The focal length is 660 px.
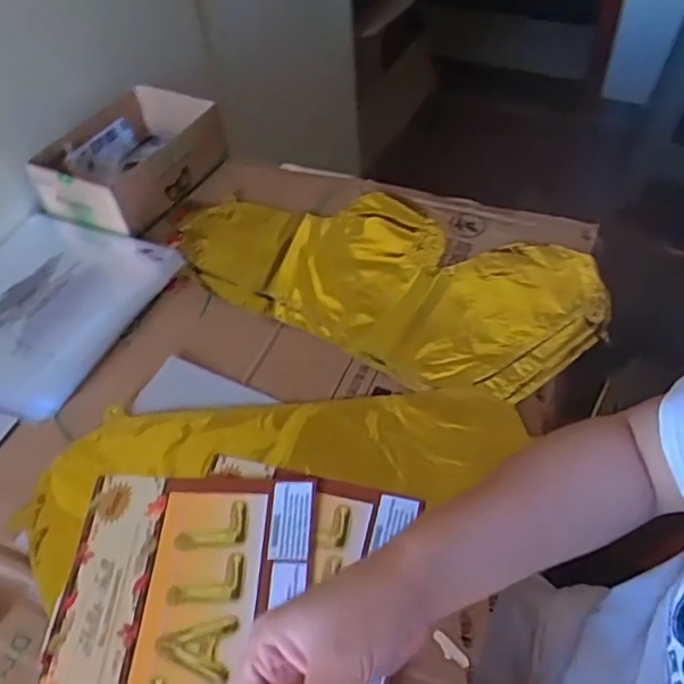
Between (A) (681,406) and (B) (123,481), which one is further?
(B) (123,481)

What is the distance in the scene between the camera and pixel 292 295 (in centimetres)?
65.3

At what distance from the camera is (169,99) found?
82.2 centimetres

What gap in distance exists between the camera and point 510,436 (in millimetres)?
540

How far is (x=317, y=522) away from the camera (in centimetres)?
48.2

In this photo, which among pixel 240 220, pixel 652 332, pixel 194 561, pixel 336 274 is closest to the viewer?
pixel 194 561

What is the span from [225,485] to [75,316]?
0.283m

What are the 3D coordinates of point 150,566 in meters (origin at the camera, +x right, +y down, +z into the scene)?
(-0.134, 0.157, 0.463)

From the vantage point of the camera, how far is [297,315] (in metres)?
0.632

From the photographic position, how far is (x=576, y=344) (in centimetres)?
61.2

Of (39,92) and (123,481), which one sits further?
(39,92)

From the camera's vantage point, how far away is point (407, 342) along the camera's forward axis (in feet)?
2.011

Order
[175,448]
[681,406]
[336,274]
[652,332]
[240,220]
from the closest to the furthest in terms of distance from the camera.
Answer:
[681,406] < [175,448] < [336,274] < [240,220] < [652,332]

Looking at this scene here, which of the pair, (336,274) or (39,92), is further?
(39,92)

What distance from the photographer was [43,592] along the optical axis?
469 mm

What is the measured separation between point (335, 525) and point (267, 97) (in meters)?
1.313

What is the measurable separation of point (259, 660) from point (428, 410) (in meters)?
0.293

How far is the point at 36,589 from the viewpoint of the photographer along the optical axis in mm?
470

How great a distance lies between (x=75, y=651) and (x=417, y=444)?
0.944 feet

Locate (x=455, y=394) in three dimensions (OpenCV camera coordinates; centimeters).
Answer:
(9.8, 4.6, 57.0)

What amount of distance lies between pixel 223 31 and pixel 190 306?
3.155 feet

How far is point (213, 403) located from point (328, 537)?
0.162 m

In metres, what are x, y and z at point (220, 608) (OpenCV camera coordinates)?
(-0.081, 0.179, 0.442)
